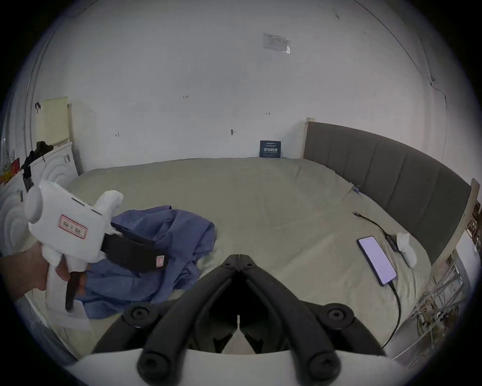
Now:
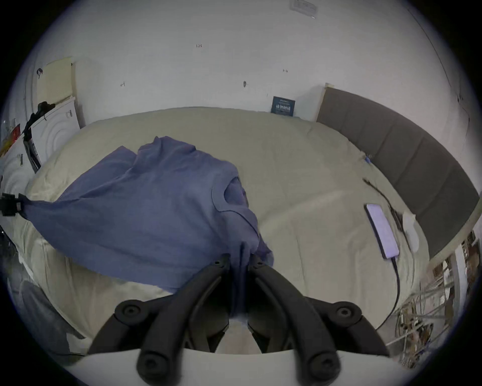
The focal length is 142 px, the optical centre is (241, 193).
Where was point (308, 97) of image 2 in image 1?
[292, 135]
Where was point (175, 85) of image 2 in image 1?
[166, 137]
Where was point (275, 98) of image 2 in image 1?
[262, 142]
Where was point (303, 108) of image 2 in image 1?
[289, 147]
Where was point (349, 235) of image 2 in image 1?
[344, 276]
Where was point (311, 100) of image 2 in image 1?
[296, 137]
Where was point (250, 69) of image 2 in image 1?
[235, 116]
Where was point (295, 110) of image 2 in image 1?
[282, 151]
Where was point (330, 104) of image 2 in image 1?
[314, 139]
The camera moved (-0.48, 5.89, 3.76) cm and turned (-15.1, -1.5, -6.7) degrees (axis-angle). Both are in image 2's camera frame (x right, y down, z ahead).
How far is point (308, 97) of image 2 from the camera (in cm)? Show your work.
Same point in image 1: (292, 135)
Lens distortion: too large to triangulate
Estimated depth ~ 86.8 cm
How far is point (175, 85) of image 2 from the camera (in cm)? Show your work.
Same point in image 1: (166, 137)
Lens distortion: too large to triangulate
Estimated depth ~ 75.9 cm
